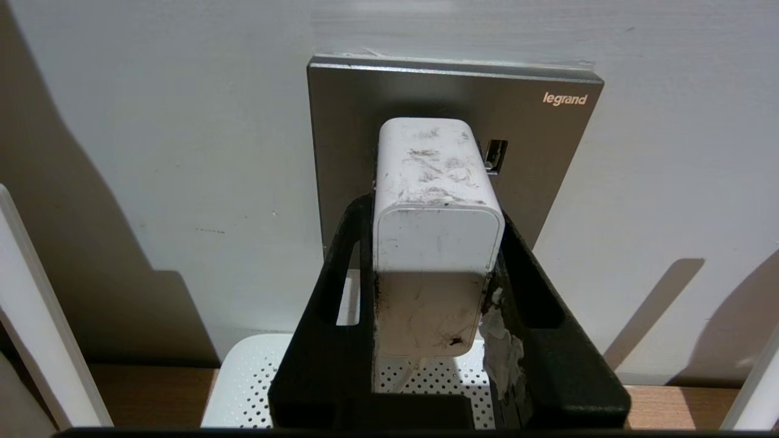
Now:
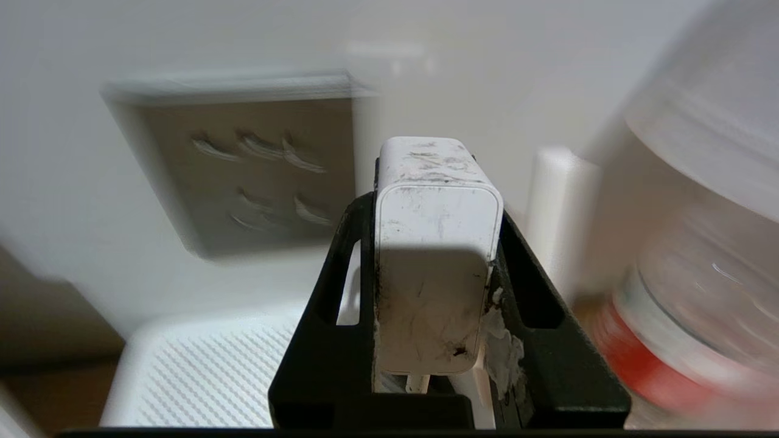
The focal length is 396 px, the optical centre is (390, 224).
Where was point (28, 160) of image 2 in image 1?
[84, 117]
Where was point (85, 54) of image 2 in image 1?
out of view
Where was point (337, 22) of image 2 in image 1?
out of view
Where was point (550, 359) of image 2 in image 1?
on the gripper
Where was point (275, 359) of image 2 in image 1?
hidden
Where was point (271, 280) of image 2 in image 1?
hidden
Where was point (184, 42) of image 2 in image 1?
out of view
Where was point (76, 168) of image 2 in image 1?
[135, 131]
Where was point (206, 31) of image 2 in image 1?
out of view
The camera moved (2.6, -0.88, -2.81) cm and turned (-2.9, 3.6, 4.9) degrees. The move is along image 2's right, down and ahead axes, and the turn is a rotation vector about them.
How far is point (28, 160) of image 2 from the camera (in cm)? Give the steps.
In image 1: (84, 117)
Lens distortion: small
Corrected for the turn = (84, 117) rotated by (2.9, -3.6, -4.9) degrees = (28, 118)
Shift in y = 118 - 160 = -42 px
Pixels from centre = 118 - 224 = -106 px
Depth = (focal length * move down - pixels from centre * move ahead) / shift = (396 * (-0.88) - (-106) * (-2.81)) / (-42) = (-348.48 - 297.86) / (-42) = -646.34 / (-42) = 15.4 cm
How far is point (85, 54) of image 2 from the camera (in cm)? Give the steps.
In image 1: out of view, so can't triangulate
Depth by eye ≈ 12.8 cm
